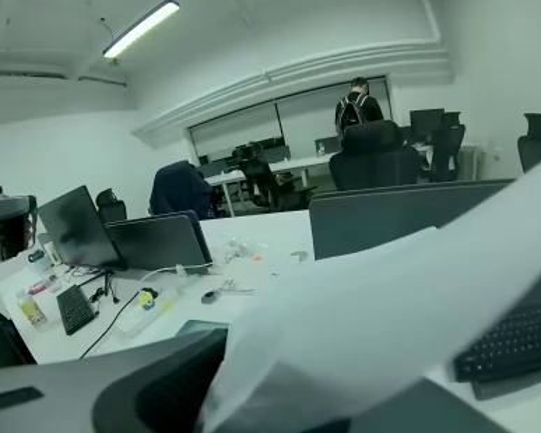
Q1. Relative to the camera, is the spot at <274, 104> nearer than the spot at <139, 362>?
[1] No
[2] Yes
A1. [1] No

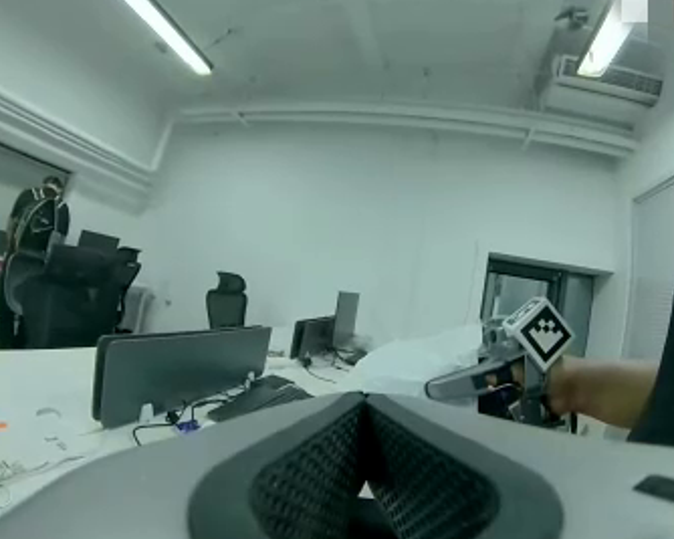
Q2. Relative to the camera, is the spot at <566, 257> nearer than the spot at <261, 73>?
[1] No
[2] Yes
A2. [2] Yes

